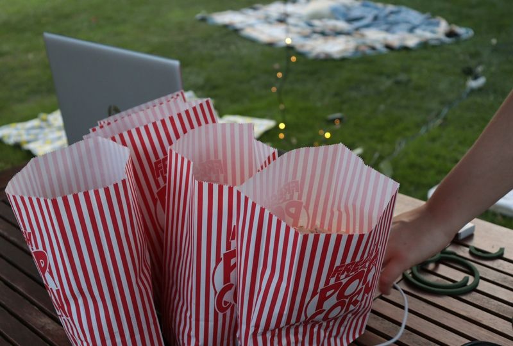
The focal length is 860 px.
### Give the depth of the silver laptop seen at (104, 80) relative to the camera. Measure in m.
1.69

